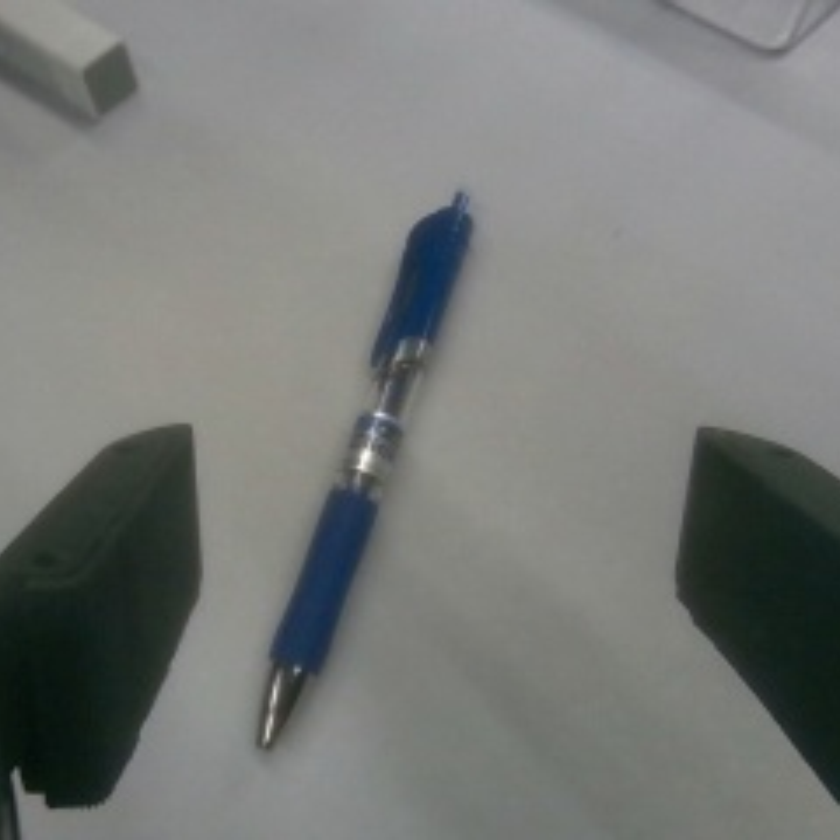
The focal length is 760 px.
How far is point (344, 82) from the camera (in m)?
0.243
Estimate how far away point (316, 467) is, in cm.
18.0
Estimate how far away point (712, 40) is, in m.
0.244
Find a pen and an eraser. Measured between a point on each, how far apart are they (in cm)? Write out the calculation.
Pen: at (439, 236), depth ≈ 19.8 cm
Eraser: at (40, 36), depth ≈ 22.9 cm
Offset across the image ≈ 13.6 cm
Depth offset = 22.9 − 19.8 = 3.1 cm
Straight-line distance = √(offset across the image² + depth offset²) = √(13.6² + 3.1²) = 13.9 cm
